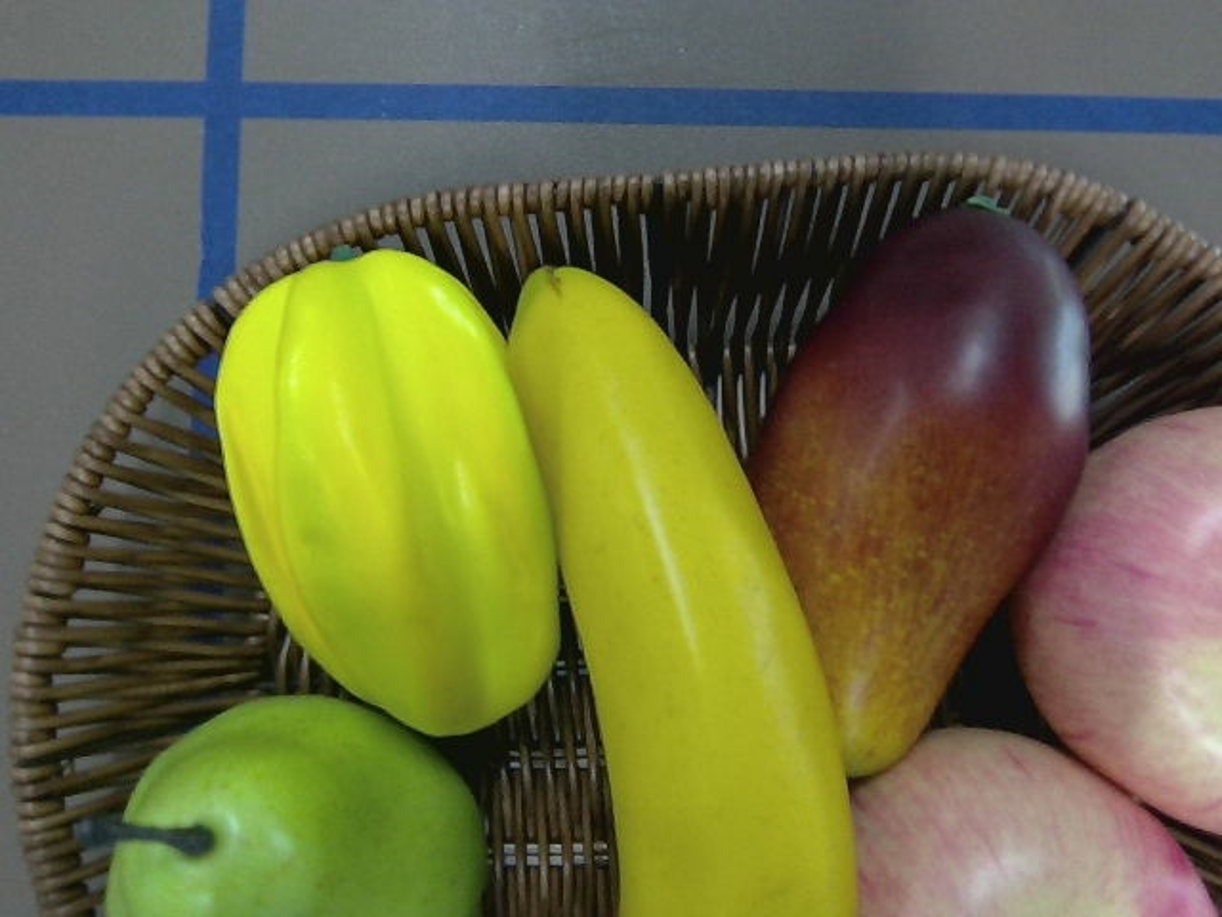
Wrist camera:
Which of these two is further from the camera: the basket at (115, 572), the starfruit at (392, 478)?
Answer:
the basket
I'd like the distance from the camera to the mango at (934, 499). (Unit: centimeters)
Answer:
17.2 centimeters
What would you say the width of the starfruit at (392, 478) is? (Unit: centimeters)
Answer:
5.9 centimeters
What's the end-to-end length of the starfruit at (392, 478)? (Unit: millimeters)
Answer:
100 millimeters
